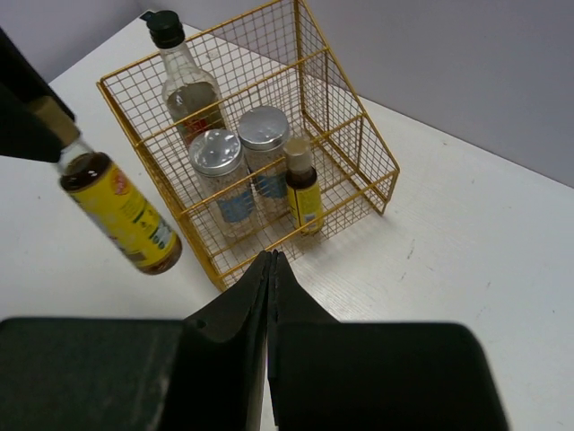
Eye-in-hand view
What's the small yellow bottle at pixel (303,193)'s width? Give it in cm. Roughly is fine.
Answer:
About 3 centimetres, judging by the image.
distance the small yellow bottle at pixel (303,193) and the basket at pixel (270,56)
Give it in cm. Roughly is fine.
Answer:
~44 centimetres
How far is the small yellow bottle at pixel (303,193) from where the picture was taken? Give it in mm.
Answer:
403 millimetres.
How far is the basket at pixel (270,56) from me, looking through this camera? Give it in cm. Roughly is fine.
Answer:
Approximately 72 centimetres.
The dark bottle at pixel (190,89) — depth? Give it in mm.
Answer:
It's 382 millimetres away.
